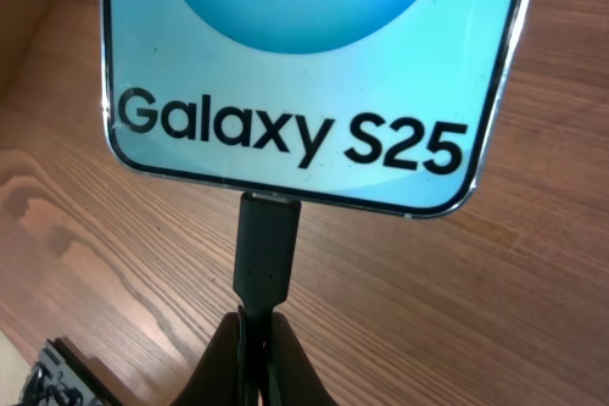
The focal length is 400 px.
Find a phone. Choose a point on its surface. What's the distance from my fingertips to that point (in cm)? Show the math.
Where the fingertips would meet: at (254, 330), depth ≈ 9.5 cm
Phone: at (303, 81), depth ≈ 7.0 cm
Forward = object depth − fingertip depth = 7.0 − 9.5 = -2.5 cm
Right of the fingertips ≈ 0.9 cm
Down from the fingertips ≈ -5.3 cm
Total distance = √(forward² + right² + down²) = √((-2.5)² + 0.9² + (-5.3)²) = 5.9 cm
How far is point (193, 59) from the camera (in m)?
0.072
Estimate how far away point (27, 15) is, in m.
0.726
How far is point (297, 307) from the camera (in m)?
0.402
